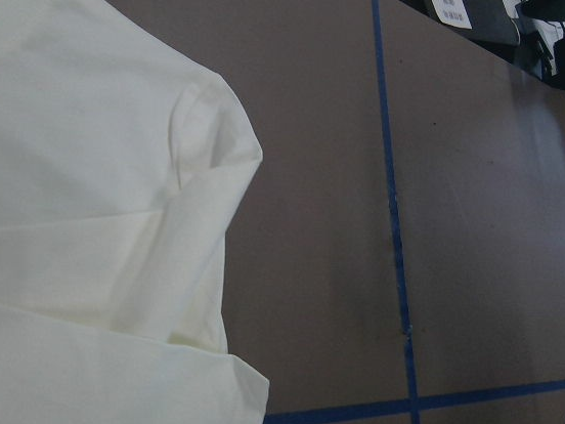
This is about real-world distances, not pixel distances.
Measured point to point, the spot at pixel (52, 423) and the spot at pixel (224, 37) are 28.1 cm apart.
Measured from the camera, the farther of the spot at pixel (53, 101) and the spot at pixel (52, 423) is the spot at pixel (53, 101).
Straight-line distance, the spot at pixel (106, 70) to the spot at pixel (505, 115): 48.9 cm.
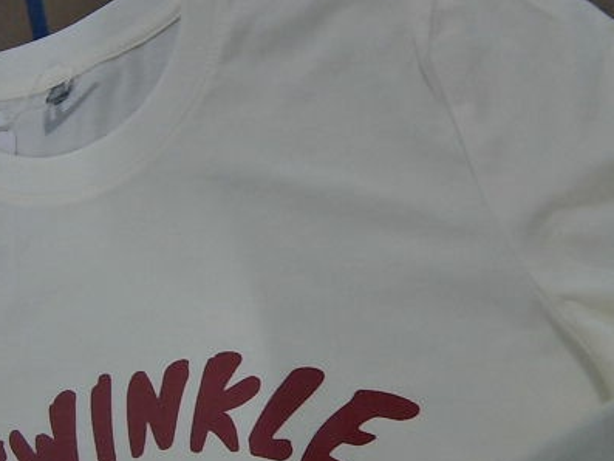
Measured point to point, the spot at pixel (143, 124) and the spot at pixel (23, 17) are 9.8 cm apart.
Straight-line distance, the spot at pixel (166, 122) to the spot at pixel (398, 365): 16.3 cm.
